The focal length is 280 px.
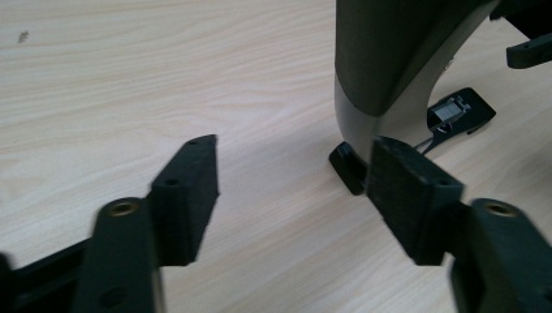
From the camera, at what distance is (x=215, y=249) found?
0.196m

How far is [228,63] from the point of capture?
286 millimetres

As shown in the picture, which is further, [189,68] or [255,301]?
[189,68]

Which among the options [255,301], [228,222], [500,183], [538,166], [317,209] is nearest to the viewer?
[255,301]

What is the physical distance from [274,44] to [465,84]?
0.846 ft

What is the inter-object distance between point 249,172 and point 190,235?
15.4 centimetres

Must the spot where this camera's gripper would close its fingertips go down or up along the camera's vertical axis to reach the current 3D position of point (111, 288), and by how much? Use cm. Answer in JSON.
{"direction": "down", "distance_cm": 2.2}

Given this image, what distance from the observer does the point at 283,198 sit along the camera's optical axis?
0.745 ft

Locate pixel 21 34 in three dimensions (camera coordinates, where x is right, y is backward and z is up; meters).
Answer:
(-0.221, -0.244, 0.106)

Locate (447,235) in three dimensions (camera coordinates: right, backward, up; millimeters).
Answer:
(47, -77, -22)

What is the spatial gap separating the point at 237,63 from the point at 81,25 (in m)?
0.150

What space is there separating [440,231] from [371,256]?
158 mm

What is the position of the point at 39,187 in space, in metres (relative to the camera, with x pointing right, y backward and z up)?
(-0.159, -0.189, -0.020)

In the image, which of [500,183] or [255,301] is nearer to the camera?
[255,301]

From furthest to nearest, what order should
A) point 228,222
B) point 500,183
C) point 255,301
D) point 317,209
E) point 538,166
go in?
point 538,166, point 500,183, point 317,209, point 228,222, point 255,301

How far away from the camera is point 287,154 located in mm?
249

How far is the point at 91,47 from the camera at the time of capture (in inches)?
10.04

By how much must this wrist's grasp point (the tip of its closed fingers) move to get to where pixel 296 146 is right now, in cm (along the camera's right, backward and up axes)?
(0.8, -14.4, 1.1)

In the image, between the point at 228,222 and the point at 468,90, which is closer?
the point at 228,222

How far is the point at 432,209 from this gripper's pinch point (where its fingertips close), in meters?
0.050

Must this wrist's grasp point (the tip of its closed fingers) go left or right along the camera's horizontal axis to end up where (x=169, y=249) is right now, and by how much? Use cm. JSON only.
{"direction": "left", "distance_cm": 3.9}

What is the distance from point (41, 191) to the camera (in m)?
0.187

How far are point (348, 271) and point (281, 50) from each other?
0.235m

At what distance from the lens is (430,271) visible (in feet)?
0.741

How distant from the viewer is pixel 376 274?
21.5cm

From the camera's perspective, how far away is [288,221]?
21.9 cm
